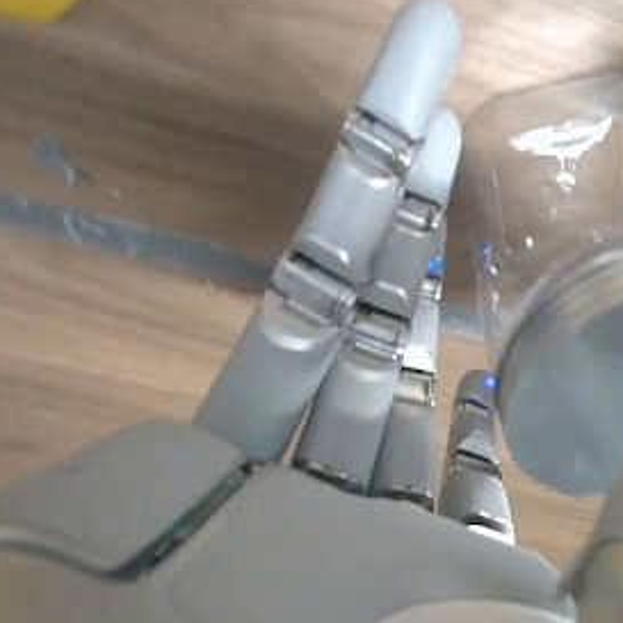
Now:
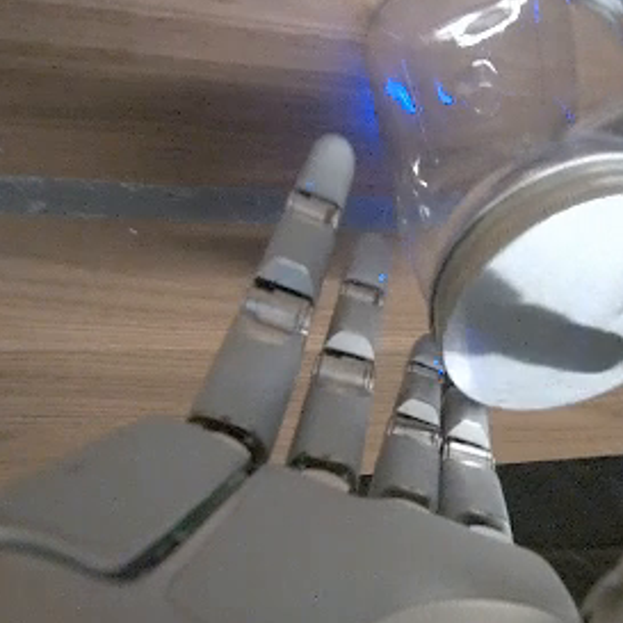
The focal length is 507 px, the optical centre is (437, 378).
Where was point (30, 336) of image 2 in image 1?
[86, 358]
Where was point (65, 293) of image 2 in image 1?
[130, 326]
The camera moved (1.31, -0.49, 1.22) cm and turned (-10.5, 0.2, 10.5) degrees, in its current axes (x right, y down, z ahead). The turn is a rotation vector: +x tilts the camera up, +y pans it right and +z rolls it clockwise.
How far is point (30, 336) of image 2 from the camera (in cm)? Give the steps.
Match in image 1: (86, 358)
Lens distortion: small
Without the rotation = (86, 358) rotated by (10.5, -0.2, -10.5) degrees = (73, 330)
Shift in x = 73 - 30 = 43 px
Pixels from centre = 73 - 437 = -364 px
Depth = (focal length * move right - pixels from centre * move ahead) / shift = (507 * 1.31 - (-364) * 1.22) / 43 = (664.17 - (-444.08)) / 43 = 1108.25 / 43 = 25.8 cm
